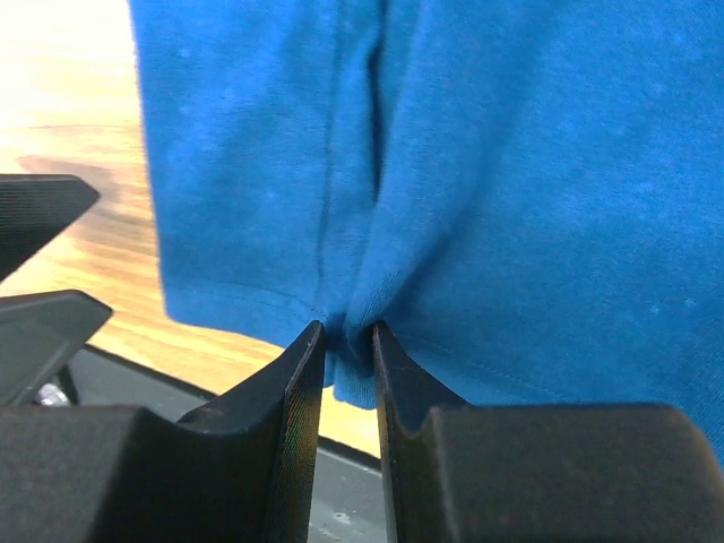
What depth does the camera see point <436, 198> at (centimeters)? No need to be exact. 12 centimeters
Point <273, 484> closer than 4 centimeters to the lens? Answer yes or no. No
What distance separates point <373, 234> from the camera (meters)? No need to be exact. 0.13 meters
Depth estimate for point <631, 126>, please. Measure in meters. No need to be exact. 0.10 meters
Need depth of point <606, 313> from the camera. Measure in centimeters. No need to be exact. 12 centimeters
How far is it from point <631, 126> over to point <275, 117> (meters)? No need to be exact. 0.10 meters
